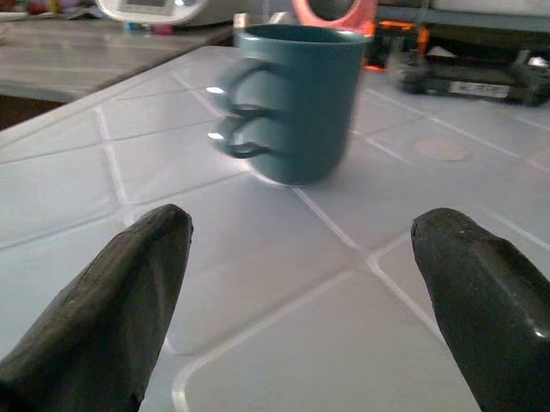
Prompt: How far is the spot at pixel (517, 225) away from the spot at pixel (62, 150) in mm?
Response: Approximately 320 mm.

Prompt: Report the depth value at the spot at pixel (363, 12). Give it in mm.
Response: Estimated at 543 mm.

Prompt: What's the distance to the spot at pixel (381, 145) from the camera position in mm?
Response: It's roughly 303 mm from the lens.

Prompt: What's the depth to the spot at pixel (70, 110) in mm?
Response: Somewhere near 336 mm.

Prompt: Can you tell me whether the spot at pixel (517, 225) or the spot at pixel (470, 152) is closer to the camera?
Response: That's the spot at pixel (517, 225).

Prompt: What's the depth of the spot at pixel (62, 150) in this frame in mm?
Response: The spot at pixel (62, 150) sits about 262 mm away.

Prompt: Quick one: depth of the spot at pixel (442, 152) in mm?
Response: It's roughly 300 mm from the lens.

